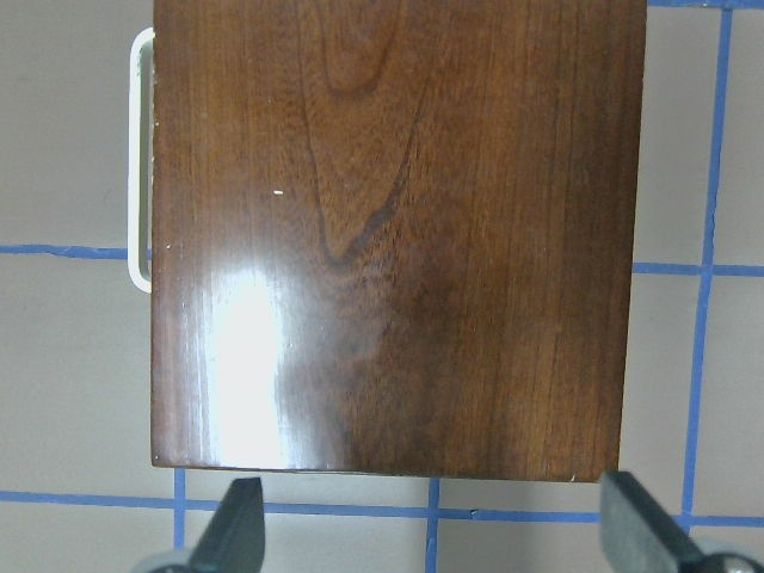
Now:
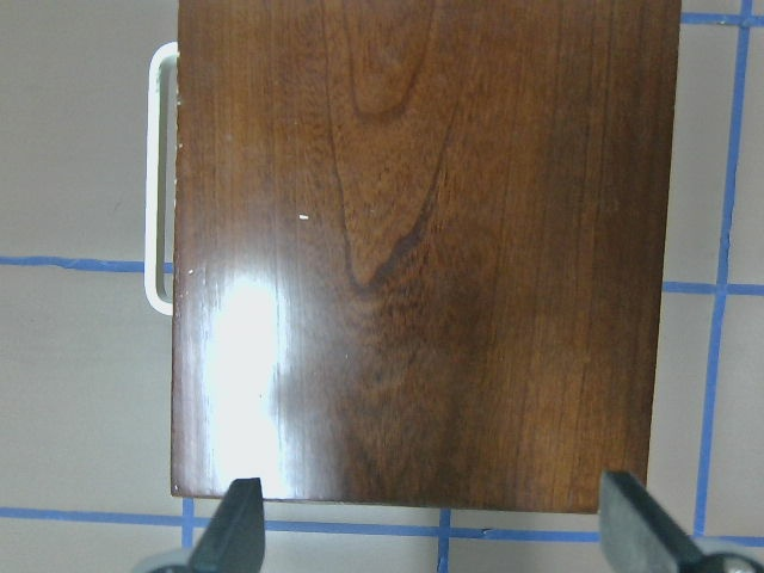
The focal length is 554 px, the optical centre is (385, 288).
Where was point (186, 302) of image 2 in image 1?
[165, 276]
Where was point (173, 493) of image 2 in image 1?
[154, 463]
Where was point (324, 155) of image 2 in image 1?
[297, 131]
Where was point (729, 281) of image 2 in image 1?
[714, 262]
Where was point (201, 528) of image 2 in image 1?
[193, 510]
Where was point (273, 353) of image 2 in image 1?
[251, 326]
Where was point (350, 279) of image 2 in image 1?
[324, 253]
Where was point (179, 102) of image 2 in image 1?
[155, 81]
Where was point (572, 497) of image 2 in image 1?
[545, 465]
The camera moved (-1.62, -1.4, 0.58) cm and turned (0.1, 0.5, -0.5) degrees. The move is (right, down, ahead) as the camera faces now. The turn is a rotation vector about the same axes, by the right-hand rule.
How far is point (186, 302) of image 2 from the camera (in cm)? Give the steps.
Same point in image 1: (165, 276)
Lens distortion: small
Without the rotation = (165, 276) rotated by (-0.1, -0.5, 0.5) degrees = (160, 275)
Shift in y = 275 − 302 = -27 px
Pixels from centre = 275 − 288 = -13 px
Depth = (focal length × move down − pixels from centre × move ahead) / shift = (554 × (-1.4) − (-13) × 0.58) / (-27) = (-775.6 − (-7.54)) / (-27) = -768.06 / (-27) = 28.4 cm
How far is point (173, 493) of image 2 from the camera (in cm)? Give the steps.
Same point in image 1: (154, 463)
Lens distortion: small
Without the rotation = (154, 463) rotated by (-0.1, -0.5, 0.5) degrees = (147, 463)
Shift in y = 463 − 493 = -30 px
Pixels from centre = 463 − 288 = 175 px
Depth = (focal length × move down − pixels from centre × move ahead) / shift = (554 × (-1.4) − 175 × 0.58) / (-30) = (-775.6 − 101.5) / (-30) = -877.1 / (-30) = 29.2 cm
